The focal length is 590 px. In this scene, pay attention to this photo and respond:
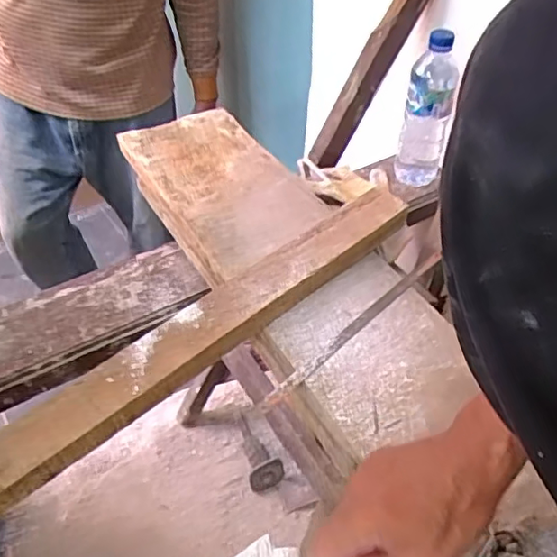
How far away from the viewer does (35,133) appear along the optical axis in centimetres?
129.7

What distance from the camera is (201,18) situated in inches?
49.69

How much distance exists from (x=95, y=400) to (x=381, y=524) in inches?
10.88

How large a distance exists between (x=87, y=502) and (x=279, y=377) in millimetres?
861

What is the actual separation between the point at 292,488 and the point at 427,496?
3.335 ft

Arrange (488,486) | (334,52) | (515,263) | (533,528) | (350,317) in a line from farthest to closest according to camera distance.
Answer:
(334,52) → (350,317) → (533,528) → (488,486) → (515,263)

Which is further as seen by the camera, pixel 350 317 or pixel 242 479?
pixel 242 479

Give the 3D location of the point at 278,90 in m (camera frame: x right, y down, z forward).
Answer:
(-0.001, -0.503, 1.580)

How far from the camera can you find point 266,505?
51.61 inches

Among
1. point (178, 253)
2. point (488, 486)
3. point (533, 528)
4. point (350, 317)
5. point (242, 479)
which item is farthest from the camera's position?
point (242, 479)

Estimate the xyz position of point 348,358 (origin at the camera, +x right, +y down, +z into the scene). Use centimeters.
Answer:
(7.2, 8.2, 60.6)

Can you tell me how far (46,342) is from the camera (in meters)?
0.686

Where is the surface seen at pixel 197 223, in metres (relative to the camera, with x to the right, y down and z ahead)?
(-0.102, -0.070, 0.745)

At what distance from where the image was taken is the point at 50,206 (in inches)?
54.94

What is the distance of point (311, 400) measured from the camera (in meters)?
0.584

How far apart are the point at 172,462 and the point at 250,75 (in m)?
0.967

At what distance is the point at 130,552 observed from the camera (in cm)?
122.6

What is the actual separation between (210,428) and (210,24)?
92.7 cm

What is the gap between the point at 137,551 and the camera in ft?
4.021

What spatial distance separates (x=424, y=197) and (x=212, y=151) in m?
0.328

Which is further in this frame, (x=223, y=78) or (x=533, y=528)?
(x=223, y=78)

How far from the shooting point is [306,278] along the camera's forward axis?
2.092 ft
